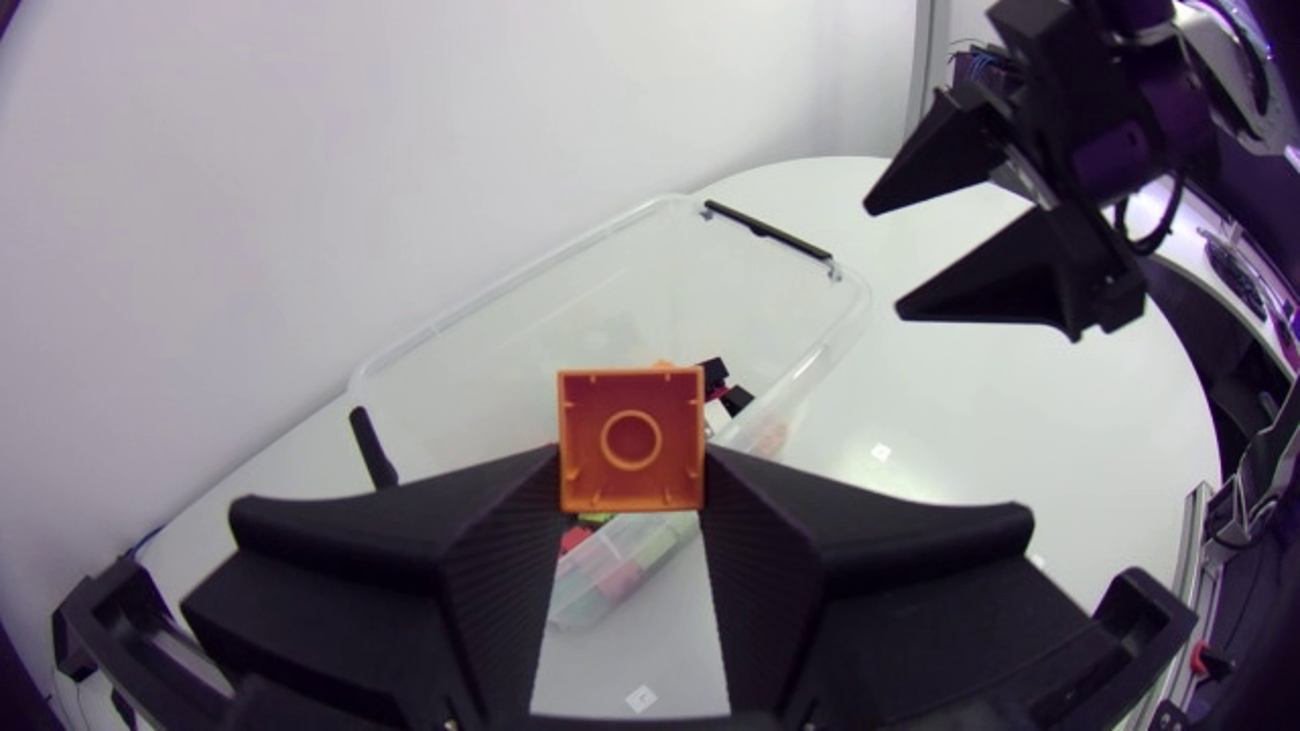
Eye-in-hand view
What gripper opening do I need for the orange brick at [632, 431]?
Somewhere near 3.2 centimetres.

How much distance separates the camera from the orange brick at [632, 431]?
I'd estimate 10.2 centimetres.

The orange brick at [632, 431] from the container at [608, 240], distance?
About 24.7 centimetres apart.

